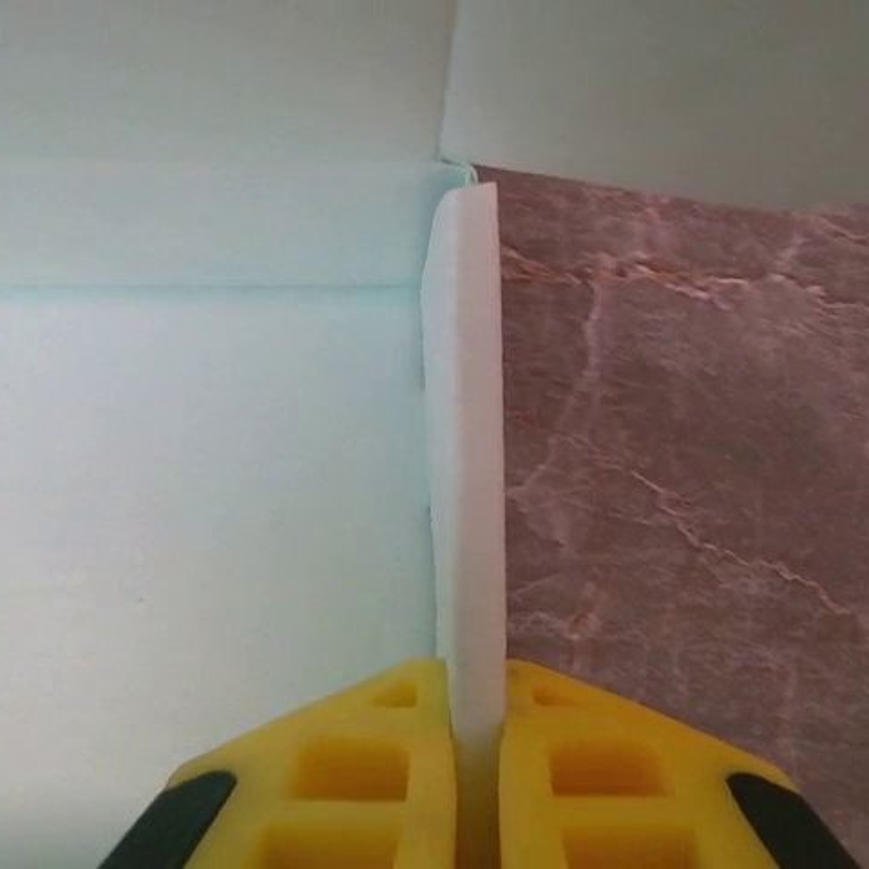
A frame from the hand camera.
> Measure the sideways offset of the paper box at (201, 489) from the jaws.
Left by 45 millimeters.
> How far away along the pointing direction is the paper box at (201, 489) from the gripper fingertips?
29 millimeters.
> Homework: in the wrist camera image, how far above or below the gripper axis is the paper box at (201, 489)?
Up by 14 millimeters.
